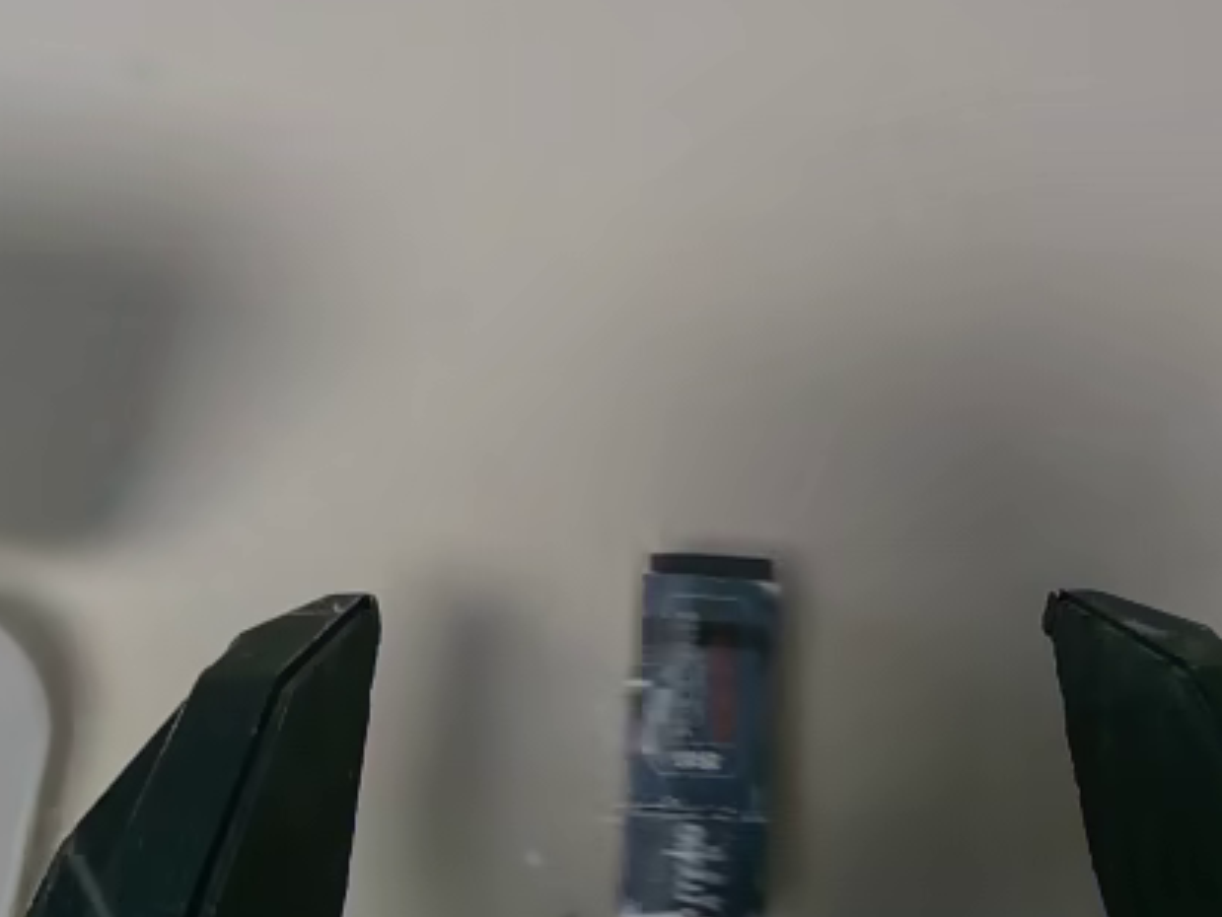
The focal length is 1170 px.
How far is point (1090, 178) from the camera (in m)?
0.149
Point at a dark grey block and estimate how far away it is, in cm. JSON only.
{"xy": [702, 743], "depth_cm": 12.7}
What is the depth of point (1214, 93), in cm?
14.9
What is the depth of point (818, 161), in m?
0.150
